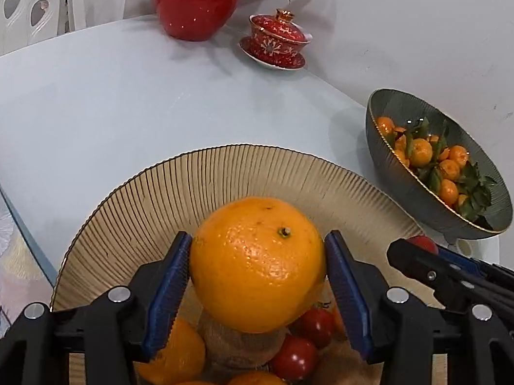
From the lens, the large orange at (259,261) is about 93mm away.
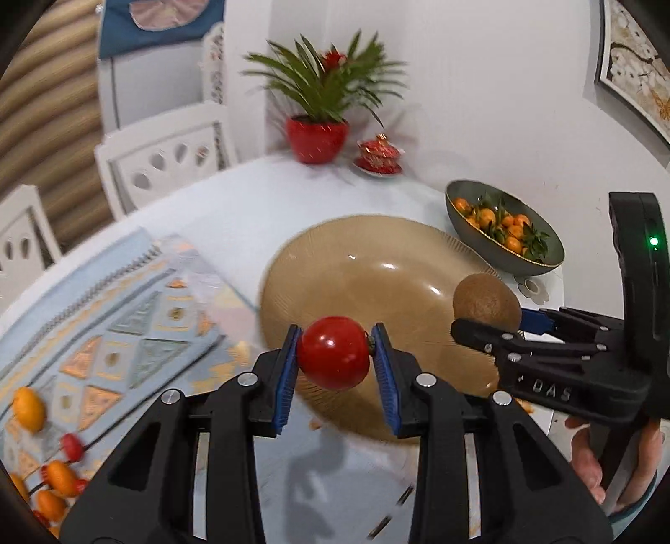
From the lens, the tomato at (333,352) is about 102mm away.
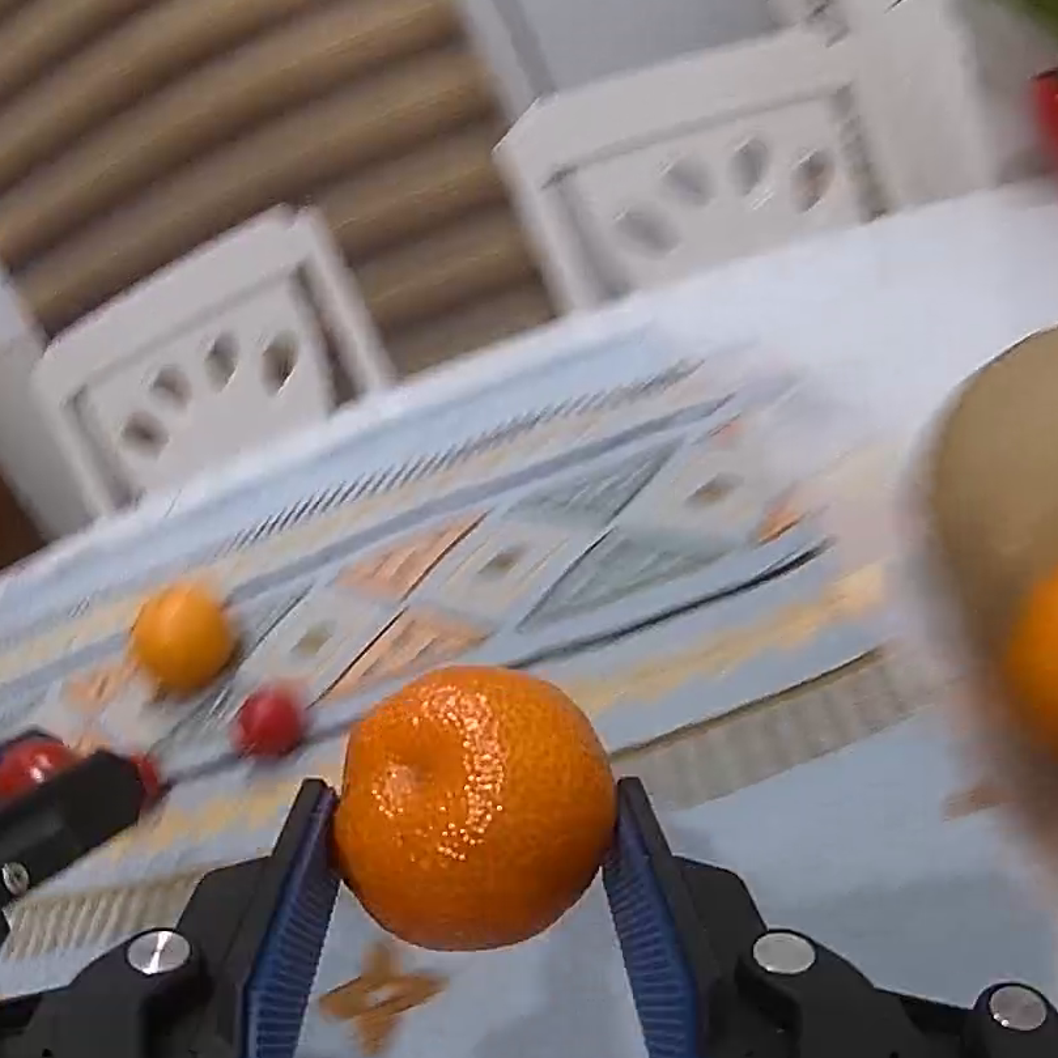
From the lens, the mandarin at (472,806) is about 106mm away.
